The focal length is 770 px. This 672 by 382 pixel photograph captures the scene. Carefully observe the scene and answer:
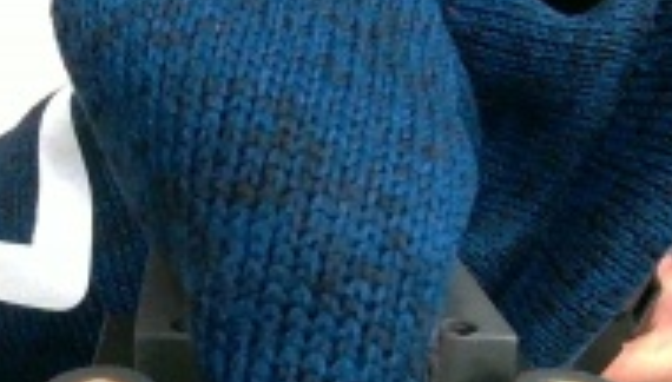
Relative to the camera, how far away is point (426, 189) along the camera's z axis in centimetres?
8.2

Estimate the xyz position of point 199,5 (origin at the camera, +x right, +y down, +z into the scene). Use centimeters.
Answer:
(-1.5, -2.1, 8.5)

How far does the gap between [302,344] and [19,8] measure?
521mm

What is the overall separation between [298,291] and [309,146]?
15 millimetres

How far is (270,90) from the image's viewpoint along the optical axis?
0.081m

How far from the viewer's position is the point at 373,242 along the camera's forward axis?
0.077 m

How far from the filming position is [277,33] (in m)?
0.085

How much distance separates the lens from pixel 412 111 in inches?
3.40

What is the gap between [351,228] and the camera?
7.7cm

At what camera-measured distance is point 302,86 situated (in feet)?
0.270

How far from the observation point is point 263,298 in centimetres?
7.5

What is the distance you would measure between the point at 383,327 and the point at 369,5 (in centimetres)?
3.8

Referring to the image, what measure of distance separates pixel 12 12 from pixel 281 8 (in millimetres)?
494

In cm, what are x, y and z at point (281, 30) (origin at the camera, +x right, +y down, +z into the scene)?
(-0.6, -1.8, 8.5)

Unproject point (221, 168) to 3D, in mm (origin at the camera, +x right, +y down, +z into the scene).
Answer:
(-12, -2, 78)

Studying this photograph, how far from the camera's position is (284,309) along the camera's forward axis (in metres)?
0.075
